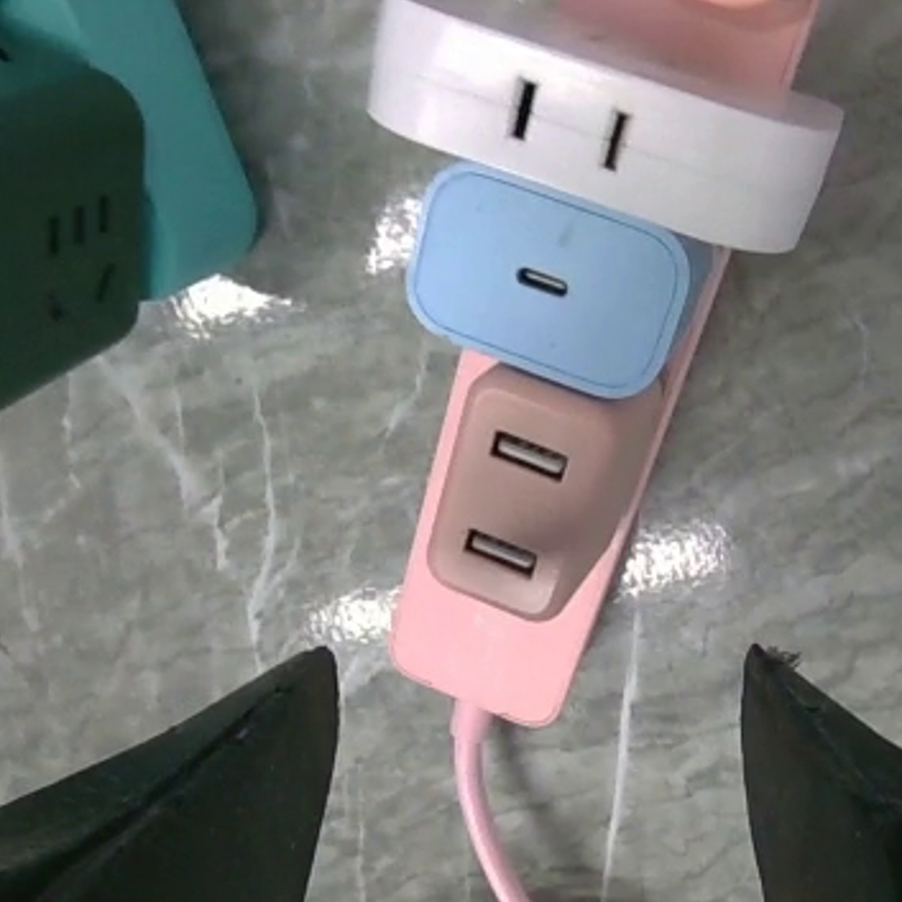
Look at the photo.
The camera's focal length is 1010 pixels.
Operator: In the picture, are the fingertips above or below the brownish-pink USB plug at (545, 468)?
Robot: The fingertips appear below the brownish-pink USB plug at (545, 468) in the picture.
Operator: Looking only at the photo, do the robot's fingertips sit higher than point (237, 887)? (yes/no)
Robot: Yes.
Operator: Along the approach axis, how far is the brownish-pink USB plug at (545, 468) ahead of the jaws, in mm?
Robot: Estimated 32 millimeters.
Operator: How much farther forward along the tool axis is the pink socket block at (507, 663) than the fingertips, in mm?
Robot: 47 millimeters in the pointing direction.
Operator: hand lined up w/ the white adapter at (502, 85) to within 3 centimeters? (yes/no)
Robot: no
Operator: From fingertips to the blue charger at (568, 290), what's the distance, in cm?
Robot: The gap is 5.8 centimeters.
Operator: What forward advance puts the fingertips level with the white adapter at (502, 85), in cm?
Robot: 4.6 centimeters from the fingertips.
